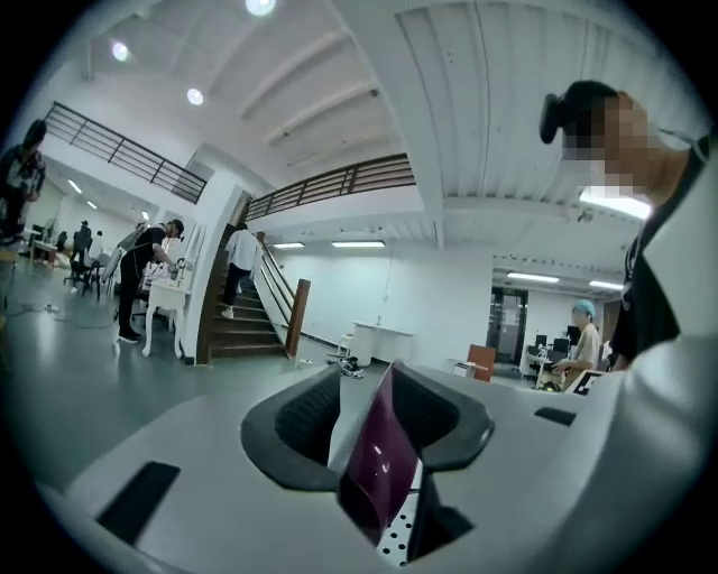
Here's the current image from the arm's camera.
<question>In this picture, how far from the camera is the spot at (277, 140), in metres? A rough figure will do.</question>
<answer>4.59 metres.</answer>
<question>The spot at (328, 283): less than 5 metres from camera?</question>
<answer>Yes.</answer>
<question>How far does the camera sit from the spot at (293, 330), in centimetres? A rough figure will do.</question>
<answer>253 centimetres.</answer>
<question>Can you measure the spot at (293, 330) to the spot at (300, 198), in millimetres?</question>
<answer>2889 millimetres.</answer>
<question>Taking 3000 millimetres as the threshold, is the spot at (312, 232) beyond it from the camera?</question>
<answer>Yes.</answer>
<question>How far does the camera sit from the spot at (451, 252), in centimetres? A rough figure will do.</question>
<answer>298 centimetres.</answer>
